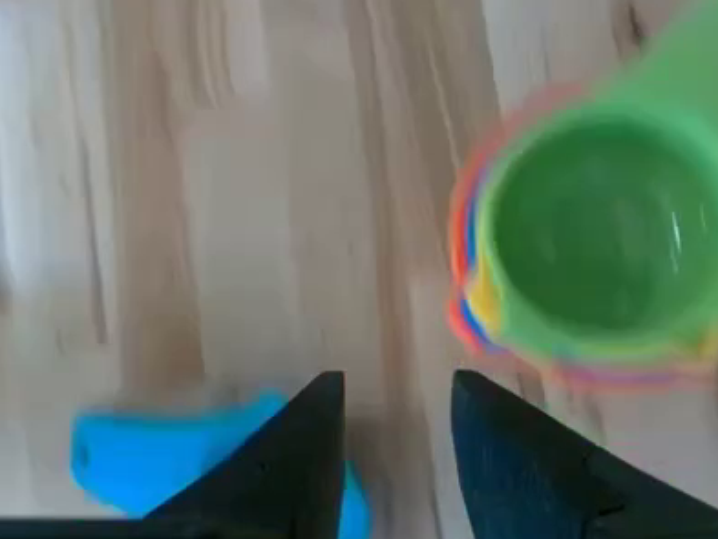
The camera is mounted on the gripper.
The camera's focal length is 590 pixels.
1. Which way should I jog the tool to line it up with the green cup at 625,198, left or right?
Right
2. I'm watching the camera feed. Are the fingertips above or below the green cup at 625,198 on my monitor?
Below
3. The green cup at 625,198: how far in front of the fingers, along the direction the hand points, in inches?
3.2 in
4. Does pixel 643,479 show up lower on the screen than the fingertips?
Yes
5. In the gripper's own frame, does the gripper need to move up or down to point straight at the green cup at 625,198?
Up
